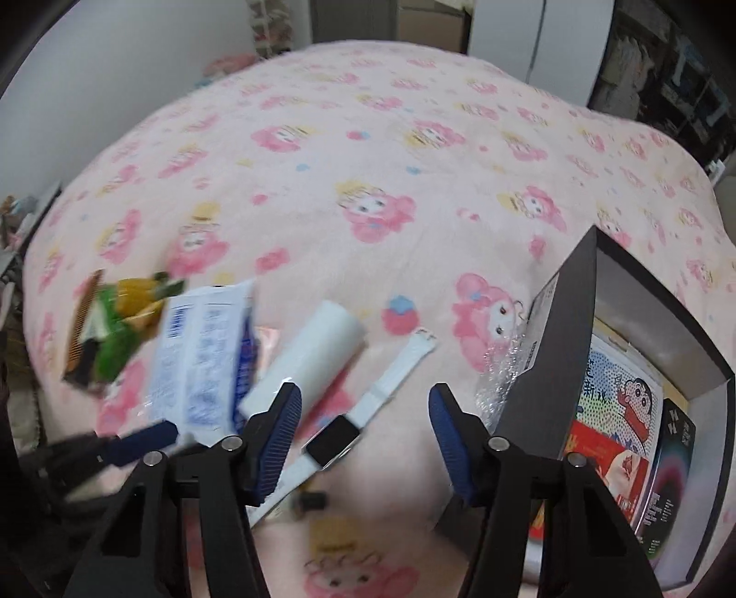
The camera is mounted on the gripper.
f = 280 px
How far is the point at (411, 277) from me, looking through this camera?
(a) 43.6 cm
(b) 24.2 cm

(b)

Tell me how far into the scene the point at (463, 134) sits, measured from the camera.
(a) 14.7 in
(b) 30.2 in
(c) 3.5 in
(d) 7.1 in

(a)

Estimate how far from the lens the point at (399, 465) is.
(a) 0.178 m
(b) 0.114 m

(a)

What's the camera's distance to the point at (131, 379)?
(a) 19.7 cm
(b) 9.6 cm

(a)

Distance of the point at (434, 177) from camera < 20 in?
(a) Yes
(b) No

(a)

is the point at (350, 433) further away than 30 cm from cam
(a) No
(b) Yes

(a)

